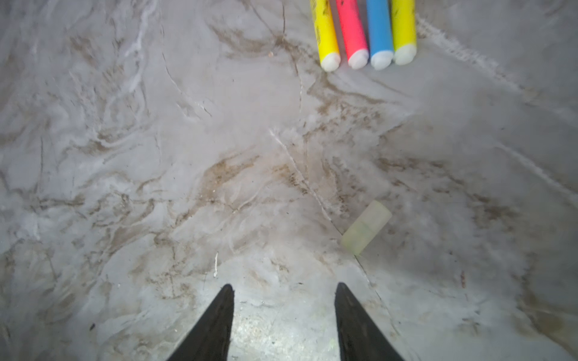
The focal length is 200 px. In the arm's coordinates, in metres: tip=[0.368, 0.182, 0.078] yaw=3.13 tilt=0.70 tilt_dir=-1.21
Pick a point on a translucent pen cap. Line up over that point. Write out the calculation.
Translucent pen cap: pixel (366, 226)
Going straight down, the gripper lands at: (306, 264)
Gap right in the picture ≈ 0.044 m
Gap up in the picture ≈ 0.028 m
Picture right, in the arm's axes = (cos(yaw), sin(yaw)) = (cos(3.13), sin(3.13)) = (-1.000, 0.012)
Picture up, in the arm's axes = (-sin(yaw), cos(yaw)) = (-0.012, -1.000)
Move = gap right * picture right + gap up * picture up = 0.044 * (-1.000, 0.012) + 0.028 * (-0.012, -1.000) = (-0.044, -0.027) m
New position = tip + move = (0.368, 0.182) + (-0.044, -0.027) = (0.324, 0.155) m
Length of the move = sqrt((-0.044)^2 + (-0.027)^2) = 0.052 m
Already lined up (within 0.02 m)? 0.052 >= 0.02, so no
